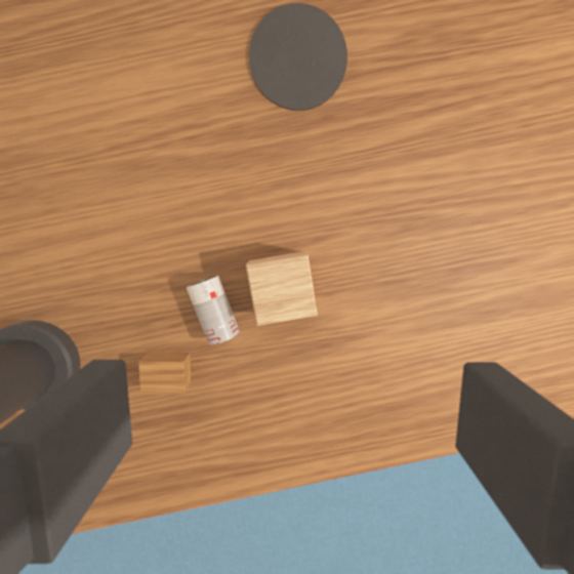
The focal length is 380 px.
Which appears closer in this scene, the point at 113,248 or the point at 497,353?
the point at 113,248

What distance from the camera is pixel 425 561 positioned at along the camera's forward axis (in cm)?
125.4

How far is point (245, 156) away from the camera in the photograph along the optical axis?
0.373 meters

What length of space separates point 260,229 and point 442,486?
3.965ft

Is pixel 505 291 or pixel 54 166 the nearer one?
pixel 54 166

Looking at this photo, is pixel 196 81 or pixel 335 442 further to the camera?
pixel 335 442

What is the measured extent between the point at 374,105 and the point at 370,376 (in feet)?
0.917

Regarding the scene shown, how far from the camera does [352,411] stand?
1.367 feet

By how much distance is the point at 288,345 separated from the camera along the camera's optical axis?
40.3 cm

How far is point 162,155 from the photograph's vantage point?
0.370 metres

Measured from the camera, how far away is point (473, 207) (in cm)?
38.9

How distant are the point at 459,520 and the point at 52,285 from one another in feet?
4.591

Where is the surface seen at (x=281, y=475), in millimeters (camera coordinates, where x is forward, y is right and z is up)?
(424, -6, -211)

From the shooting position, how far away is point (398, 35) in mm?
363

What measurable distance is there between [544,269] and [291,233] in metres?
0.273

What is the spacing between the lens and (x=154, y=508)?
1.391 ft

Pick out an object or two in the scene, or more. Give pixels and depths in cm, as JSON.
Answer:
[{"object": "block", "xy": [281, 288], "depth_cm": 33.7}, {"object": "battery", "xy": [213, 310], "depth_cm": 36.1}, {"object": "coaster", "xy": [297, 56], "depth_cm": 35.8}]

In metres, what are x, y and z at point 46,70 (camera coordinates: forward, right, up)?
(0.354, -0.226, 0.203)
